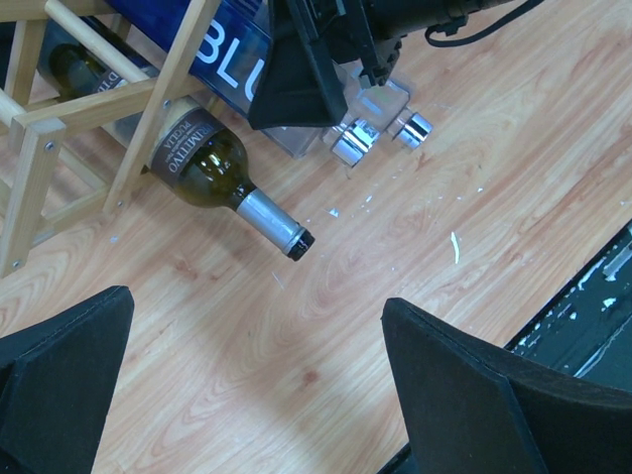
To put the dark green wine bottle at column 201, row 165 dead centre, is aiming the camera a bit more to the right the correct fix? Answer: No
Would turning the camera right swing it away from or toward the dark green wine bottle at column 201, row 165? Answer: Away from
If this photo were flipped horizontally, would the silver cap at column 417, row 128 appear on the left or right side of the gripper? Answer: Left
